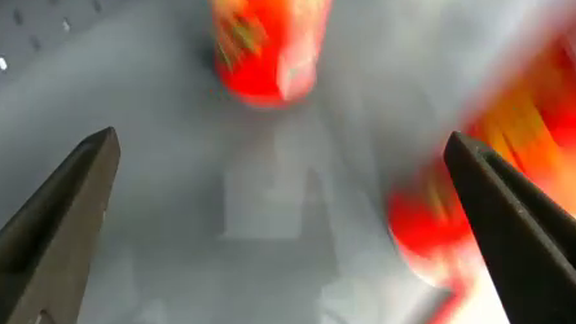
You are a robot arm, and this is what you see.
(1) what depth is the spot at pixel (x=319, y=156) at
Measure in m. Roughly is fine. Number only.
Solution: 0.27
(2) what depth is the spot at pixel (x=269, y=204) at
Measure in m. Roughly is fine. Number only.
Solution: 0.25
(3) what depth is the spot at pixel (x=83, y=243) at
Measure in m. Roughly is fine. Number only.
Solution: 0.10
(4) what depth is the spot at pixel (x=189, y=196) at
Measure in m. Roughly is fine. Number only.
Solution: 0.25
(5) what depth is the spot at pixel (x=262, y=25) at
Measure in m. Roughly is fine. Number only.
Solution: 0.21
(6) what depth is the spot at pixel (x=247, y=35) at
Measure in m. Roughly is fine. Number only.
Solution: 0.22
